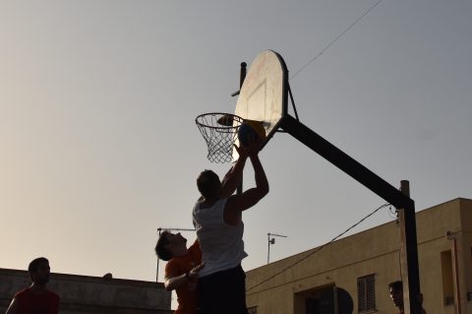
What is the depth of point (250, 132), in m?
8.84
